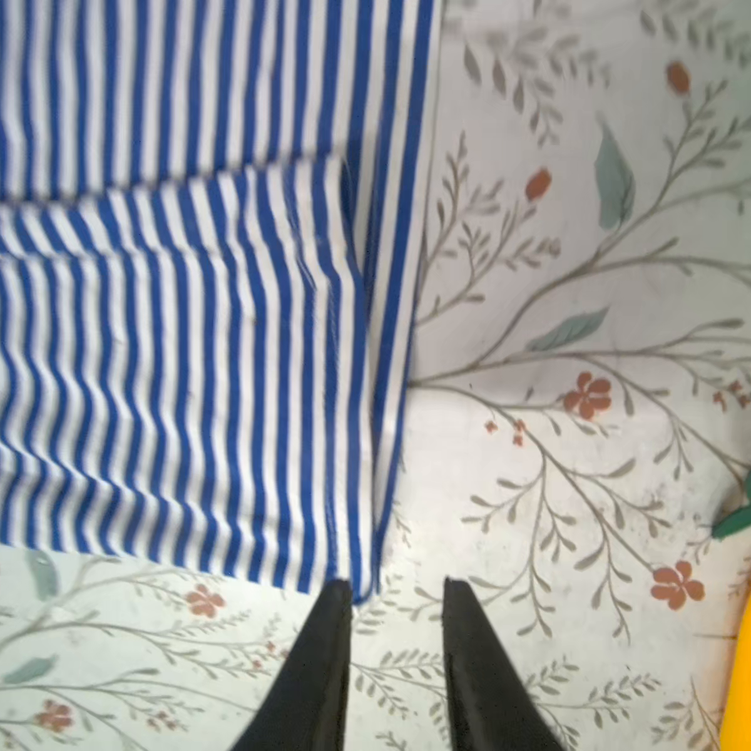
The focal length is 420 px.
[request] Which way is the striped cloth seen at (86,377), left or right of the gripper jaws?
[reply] Left!
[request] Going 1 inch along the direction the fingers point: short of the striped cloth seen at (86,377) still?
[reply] Yes
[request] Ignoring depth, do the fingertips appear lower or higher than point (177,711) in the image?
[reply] Higher
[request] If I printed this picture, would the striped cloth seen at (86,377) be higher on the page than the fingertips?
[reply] Yes
